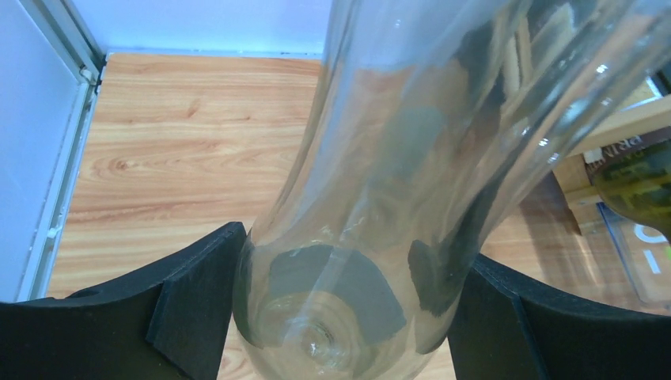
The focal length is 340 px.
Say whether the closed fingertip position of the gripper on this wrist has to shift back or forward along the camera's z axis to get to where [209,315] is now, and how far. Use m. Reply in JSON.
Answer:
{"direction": "back", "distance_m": 0.040}

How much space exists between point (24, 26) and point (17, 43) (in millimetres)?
23

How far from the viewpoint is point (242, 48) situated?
1.441 ft

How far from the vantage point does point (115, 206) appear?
1.014 feet

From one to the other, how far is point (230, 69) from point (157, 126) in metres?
0.109

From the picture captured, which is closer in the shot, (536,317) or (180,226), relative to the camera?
(536,317)

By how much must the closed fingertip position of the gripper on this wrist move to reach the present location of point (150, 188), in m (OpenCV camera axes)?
(-0.180, -0.023, 0.172)

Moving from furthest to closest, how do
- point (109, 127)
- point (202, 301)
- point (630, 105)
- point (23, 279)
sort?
point (109, 127) → point (23, 279) → point (630, 105) → point (202, 301)

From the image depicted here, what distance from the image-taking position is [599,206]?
0.303 meters

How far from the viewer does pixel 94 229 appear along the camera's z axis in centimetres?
29.7

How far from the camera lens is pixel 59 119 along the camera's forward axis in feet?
1.239

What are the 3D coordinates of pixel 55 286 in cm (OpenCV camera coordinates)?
(-23.1, 7.6, 27.3)

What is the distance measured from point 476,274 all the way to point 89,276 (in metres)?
0.309

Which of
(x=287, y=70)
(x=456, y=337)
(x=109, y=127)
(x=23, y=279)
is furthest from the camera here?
(x=287, y=70)

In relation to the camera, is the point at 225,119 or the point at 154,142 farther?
the point at 225,119

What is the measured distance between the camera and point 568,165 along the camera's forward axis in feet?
0.785

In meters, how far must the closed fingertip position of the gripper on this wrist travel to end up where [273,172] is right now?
0.215

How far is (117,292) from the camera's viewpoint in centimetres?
7.4

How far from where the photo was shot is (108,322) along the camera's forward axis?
0.061m

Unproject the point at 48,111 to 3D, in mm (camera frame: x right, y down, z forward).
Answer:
(-311, -87, 358)

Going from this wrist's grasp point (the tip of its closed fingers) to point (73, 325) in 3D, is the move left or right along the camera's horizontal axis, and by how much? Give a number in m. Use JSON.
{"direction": "left", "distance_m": 0.042}

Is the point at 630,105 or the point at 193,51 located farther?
the point at 193,51

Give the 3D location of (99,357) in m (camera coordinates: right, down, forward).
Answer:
(-0.043, 0.029, 0.060)

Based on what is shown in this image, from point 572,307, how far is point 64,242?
14.17 inches

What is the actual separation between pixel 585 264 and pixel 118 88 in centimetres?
53.2

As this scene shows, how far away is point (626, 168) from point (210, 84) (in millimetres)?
387

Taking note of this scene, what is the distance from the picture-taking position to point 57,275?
277 mm
